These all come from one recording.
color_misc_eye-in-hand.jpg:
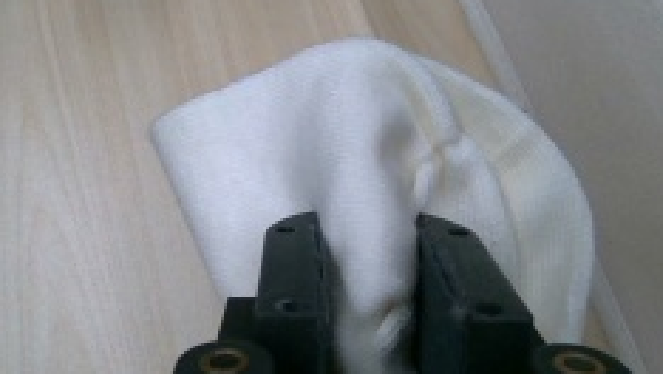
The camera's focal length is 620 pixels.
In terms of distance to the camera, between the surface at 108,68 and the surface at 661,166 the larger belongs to the surface at 108,68.
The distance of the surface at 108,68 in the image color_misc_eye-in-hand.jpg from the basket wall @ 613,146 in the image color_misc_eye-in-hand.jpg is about 18 cm.
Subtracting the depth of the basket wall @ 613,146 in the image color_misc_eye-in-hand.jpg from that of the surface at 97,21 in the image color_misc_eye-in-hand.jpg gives 7 cm.
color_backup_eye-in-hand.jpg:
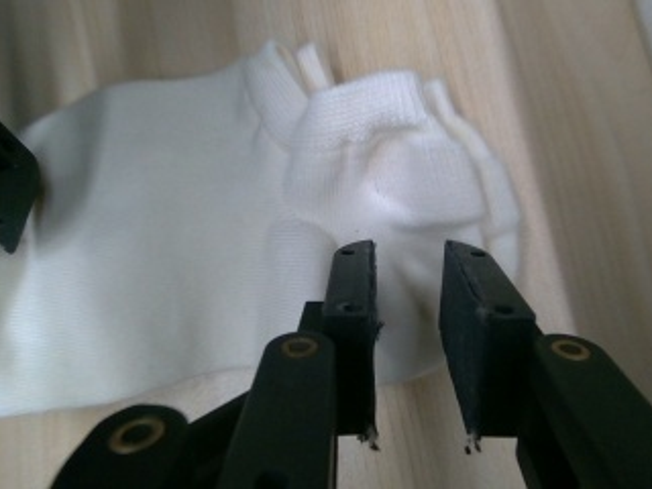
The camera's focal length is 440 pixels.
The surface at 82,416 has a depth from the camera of 12 cm.
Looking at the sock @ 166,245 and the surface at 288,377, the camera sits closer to the surface at 288,377.
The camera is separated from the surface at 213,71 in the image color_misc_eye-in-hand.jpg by 24 cm.
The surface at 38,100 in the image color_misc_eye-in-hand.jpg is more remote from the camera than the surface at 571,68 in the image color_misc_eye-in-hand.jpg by 5 cm.
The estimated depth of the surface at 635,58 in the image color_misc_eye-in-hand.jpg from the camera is 15 cm.
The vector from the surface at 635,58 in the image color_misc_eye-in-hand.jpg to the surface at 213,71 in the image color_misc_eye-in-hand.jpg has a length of 15 cm.
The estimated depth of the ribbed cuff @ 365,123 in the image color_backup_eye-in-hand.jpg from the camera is 12 cm.
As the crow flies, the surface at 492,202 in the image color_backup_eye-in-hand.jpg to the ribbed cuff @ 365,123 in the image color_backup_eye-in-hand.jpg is 4 cm.
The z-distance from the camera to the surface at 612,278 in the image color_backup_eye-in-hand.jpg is 11 cm.
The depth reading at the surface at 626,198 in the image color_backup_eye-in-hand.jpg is 11 cm.
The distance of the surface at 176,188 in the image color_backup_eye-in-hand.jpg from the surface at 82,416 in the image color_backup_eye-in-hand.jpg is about 7 cm.
